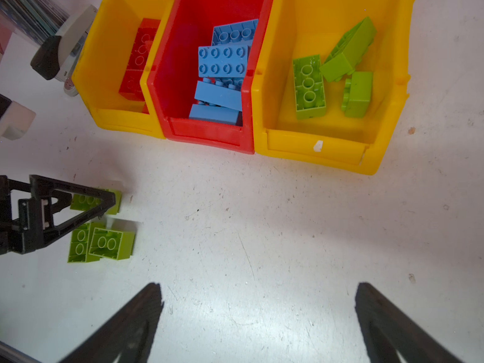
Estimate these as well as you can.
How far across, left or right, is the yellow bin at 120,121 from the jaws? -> left: 0.180 m
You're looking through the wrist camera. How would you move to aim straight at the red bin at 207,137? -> left: 0.054 m; up: 0.013 m
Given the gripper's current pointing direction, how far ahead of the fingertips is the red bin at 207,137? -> 0.174 m
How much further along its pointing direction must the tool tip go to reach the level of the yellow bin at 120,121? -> 0.223 m
